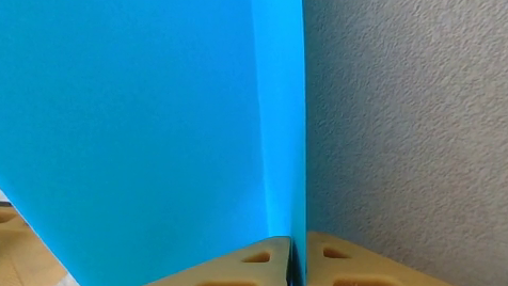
Input: Does the teal paper sheet seen at (x=130, y=65) appear on the left or right relative to the tool tip?
(a) right (b) left
Output: b
Input: The teal paper sheet seen at (x=130, y=65): how far in front of the fingers, along the direction the hand points?
(a) 3.6 centimeters (b) 2.4 centimeters
Output: b
